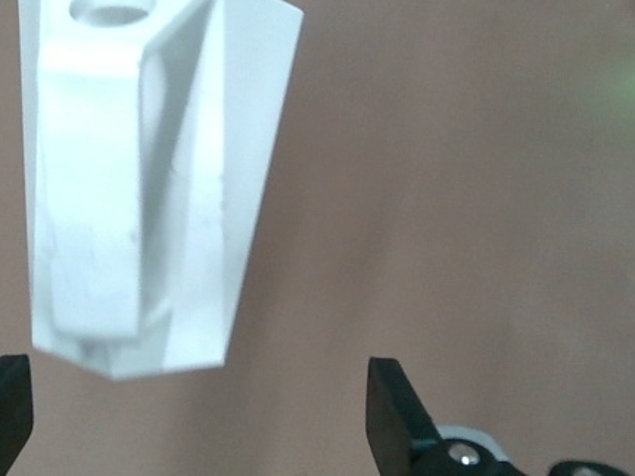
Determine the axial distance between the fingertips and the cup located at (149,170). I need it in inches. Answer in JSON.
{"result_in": 0.3}
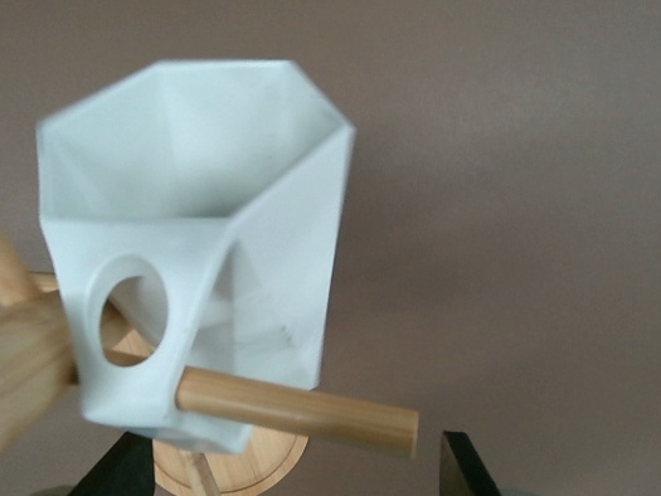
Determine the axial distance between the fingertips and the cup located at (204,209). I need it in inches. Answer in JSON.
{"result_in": 1.6}
